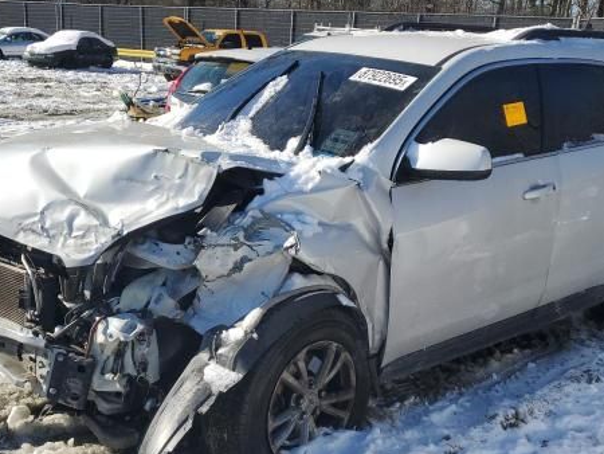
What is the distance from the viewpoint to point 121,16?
38.1 m

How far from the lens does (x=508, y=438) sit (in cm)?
366

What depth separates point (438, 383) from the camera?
4277mm

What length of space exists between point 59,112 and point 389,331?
15.4m

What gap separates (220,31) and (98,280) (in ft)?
80.0

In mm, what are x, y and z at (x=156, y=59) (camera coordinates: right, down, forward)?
(-4807, -5507, 25054)

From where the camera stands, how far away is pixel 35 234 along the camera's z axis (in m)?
3.03

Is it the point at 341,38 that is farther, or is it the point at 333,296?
the point at 341,38

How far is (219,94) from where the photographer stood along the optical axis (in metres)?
4.66

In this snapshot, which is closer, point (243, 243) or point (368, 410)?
point (243, 243)

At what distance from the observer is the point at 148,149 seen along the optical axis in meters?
3.37

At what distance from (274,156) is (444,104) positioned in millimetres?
898

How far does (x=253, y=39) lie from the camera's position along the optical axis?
2601 cm

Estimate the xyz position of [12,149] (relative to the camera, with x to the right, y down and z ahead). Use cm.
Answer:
(-142, -38, 371)

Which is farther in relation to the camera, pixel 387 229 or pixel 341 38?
pixel 341 38

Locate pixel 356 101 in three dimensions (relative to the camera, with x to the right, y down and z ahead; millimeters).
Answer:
(279, -641, 3858)

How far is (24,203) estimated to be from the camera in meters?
3.19

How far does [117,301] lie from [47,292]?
0.99 feet

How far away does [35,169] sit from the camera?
134 inches

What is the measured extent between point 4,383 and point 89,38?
2762 cm

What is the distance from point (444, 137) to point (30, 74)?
25.0 m

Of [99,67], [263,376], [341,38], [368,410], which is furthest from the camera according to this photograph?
[99,67]

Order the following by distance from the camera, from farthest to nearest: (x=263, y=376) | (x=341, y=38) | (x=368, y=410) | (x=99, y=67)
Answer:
(x=99, y=67)
(x=341, y=38)
(x=368, y=410)
(x=263, y=376)
